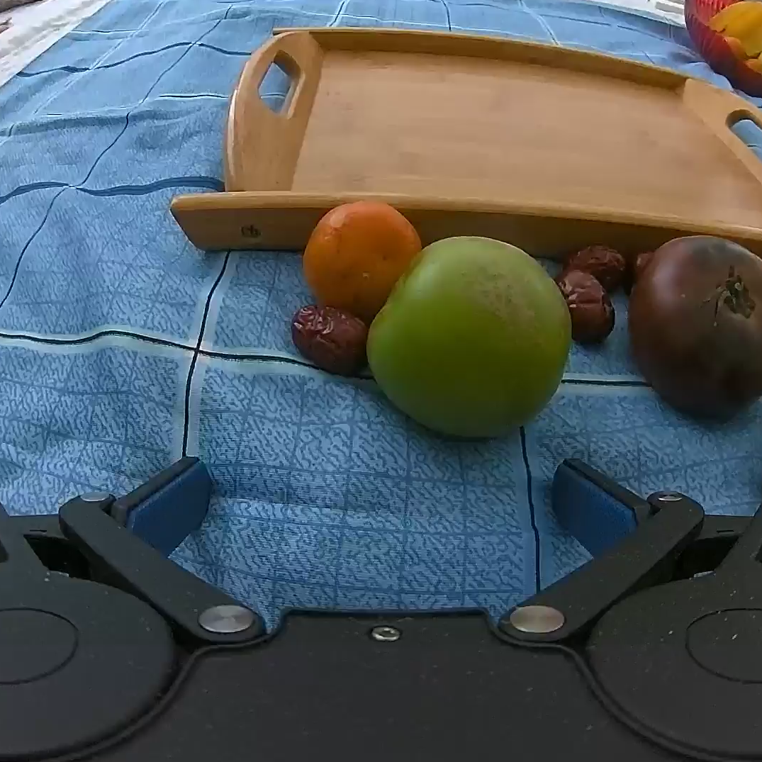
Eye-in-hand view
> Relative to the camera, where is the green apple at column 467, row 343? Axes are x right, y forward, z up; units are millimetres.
(21, 132, -1)
